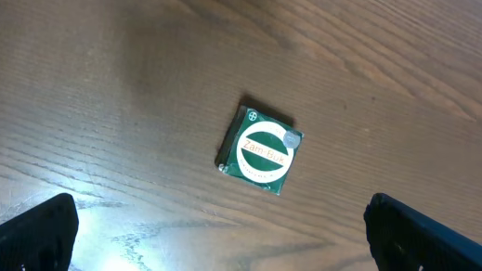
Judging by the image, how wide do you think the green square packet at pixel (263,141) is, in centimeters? 6.5cm
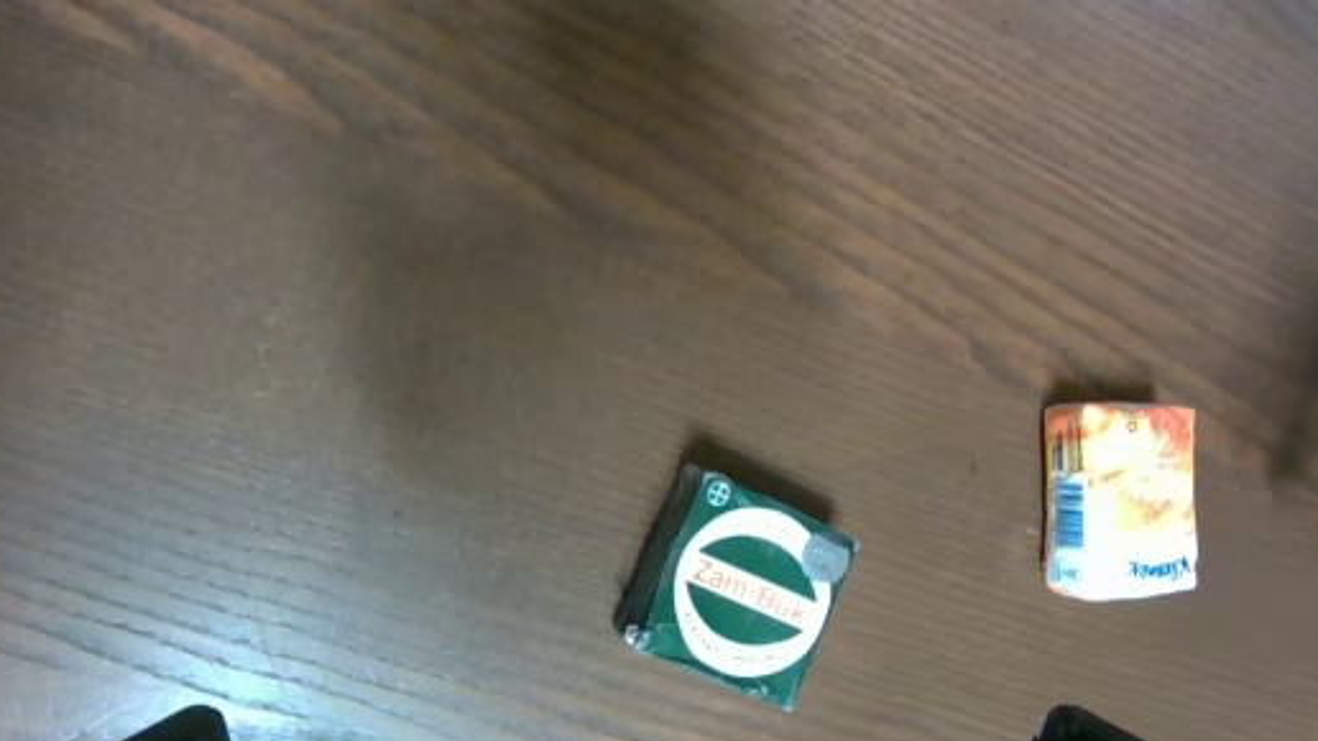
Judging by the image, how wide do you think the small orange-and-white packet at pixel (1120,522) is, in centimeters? 5.4cm
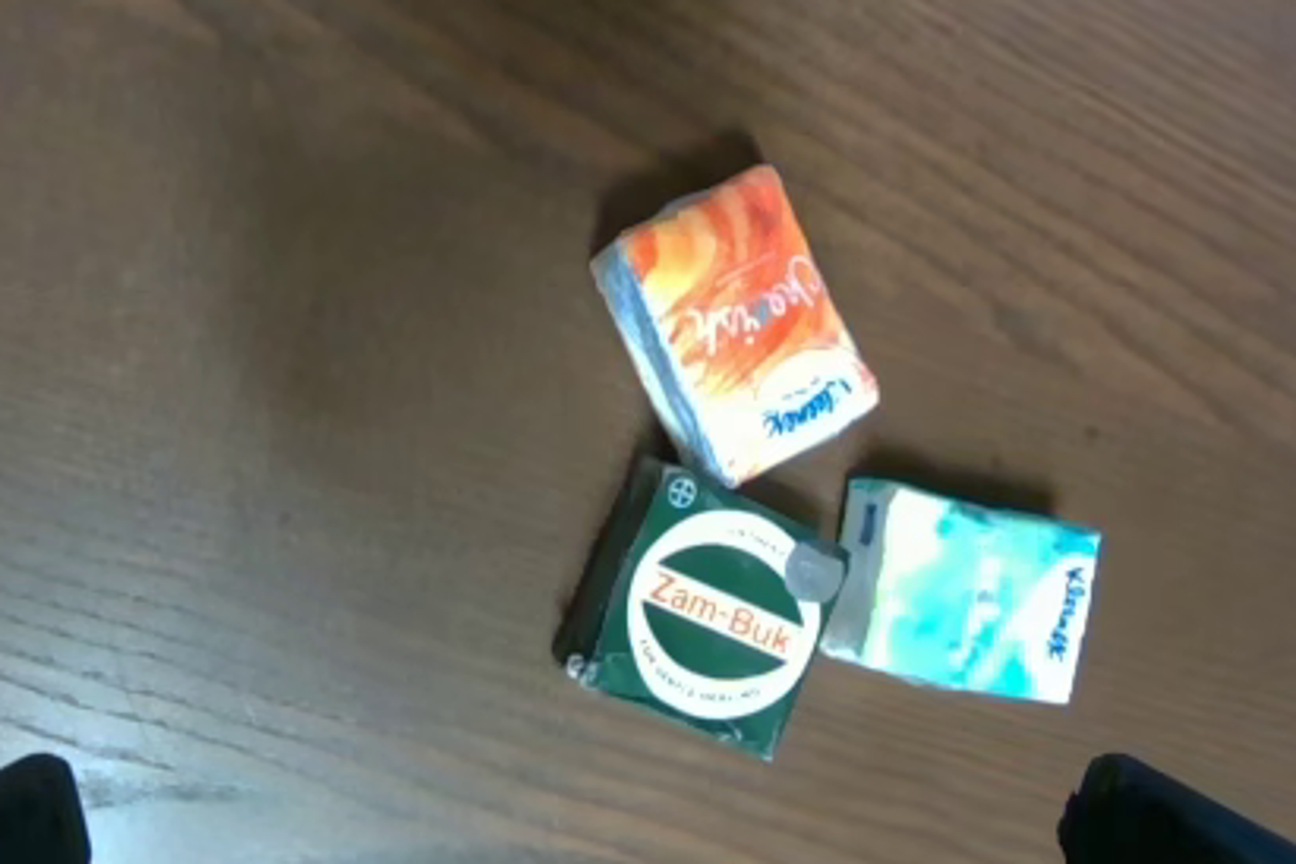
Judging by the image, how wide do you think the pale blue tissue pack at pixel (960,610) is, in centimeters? 5.2cm
